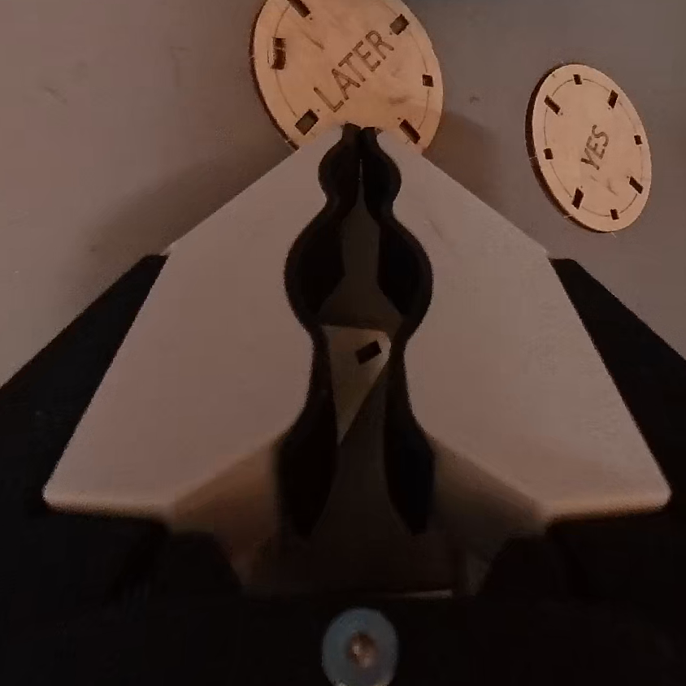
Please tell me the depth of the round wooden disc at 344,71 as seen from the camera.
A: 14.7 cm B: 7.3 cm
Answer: A: 14.7 cm
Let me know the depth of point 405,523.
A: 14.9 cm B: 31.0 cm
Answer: A: 14.9 cm
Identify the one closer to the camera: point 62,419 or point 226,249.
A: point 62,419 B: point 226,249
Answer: A: point 62,419
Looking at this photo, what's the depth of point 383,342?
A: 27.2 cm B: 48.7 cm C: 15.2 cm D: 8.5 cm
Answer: C: 15.2 cm
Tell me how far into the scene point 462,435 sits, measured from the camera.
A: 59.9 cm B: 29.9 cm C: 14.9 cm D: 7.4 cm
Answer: D: 7.4 cm
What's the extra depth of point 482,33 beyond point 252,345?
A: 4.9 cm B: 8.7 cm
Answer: B: 8.7 cm
